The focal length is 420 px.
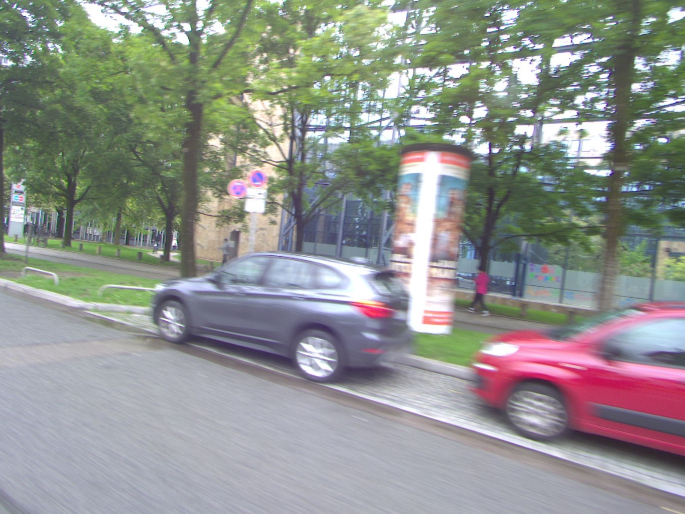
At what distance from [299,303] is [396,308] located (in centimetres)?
127

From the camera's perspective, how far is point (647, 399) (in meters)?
3.97

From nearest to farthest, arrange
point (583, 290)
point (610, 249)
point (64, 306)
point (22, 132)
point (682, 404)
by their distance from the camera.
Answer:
1. point (682, 404)
2. point (610, 249)
3. point (64, 306)
4. point (22, 132)
5. point (583, 290)

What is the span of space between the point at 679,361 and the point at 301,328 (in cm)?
432

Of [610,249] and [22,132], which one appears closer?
[610,249]

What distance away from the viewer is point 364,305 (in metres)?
5.26

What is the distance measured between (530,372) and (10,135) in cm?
2042

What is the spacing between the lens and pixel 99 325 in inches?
350

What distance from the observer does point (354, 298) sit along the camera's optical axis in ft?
17.3

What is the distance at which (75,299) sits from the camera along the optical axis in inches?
342

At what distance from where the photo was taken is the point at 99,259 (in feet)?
65.2

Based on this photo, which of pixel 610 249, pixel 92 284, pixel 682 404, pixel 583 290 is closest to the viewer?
pixel 682 404

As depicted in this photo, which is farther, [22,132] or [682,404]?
[22,132]

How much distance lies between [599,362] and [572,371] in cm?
25

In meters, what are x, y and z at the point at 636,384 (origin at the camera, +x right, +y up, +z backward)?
(2.71, -1.14, -4.05)

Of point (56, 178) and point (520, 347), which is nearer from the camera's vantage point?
point (520, 347)

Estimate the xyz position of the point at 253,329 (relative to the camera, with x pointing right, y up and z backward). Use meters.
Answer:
(-1.24, -0.97, -5.80)

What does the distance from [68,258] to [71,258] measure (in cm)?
18

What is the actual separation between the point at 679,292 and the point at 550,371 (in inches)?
883

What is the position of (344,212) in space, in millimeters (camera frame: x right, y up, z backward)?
(136, 2962, -29226)

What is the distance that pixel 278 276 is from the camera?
20.4ft

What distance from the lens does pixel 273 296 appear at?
5.73m

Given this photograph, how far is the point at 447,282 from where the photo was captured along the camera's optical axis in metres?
8.76
